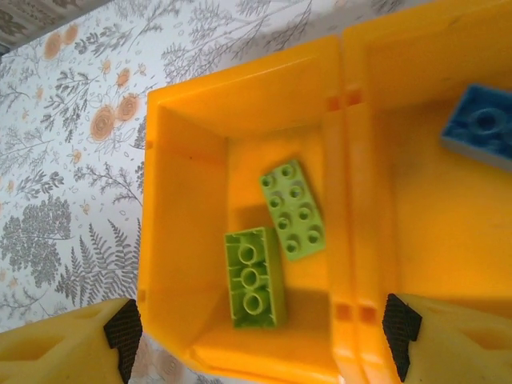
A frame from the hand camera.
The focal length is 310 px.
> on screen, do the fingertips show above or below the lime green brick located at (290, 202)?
Below
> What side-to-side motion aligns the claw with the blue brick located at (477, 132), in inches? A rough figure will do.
4 in right
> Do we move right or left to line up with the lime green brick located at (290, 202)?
Right
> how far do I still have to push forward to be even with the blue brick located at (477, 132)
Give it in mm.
83 mm
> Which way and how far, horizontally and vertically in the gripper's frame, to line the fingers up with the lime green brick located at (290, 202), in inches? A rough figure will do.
1 in right, 1 in down
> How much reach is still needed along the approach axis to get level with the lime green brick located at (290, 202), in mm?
119 mm
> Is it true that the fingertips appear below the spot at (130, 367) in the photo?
No
